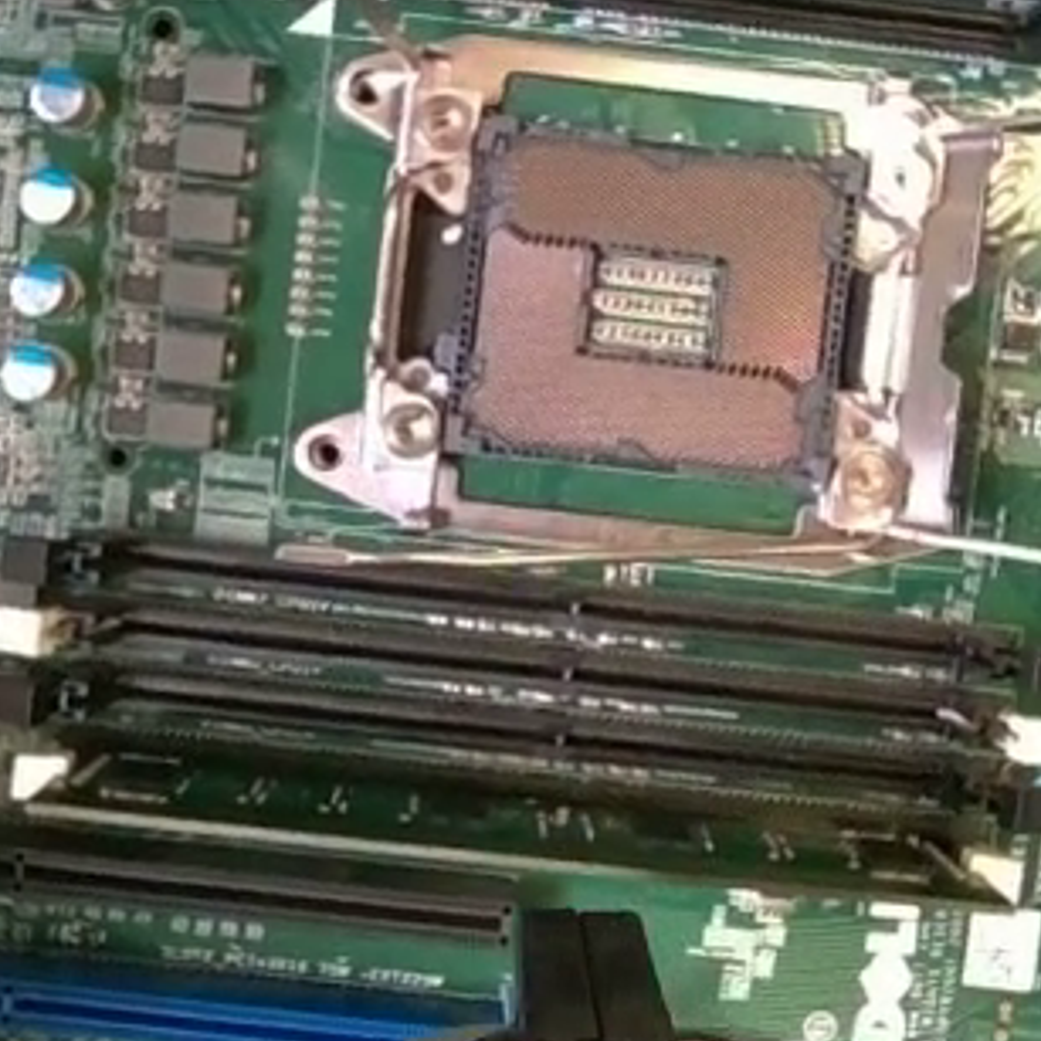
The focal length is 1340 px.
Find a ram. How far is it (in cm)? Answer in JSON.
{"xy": [517, 822], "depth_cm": 19.2}
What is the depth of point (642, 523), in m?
0.209
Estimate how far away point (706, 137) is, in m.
0.207
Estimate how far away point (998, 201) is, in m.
0.208
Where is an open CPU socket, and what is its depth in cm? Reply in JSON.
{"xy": [639, 306], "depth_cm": 20.8}
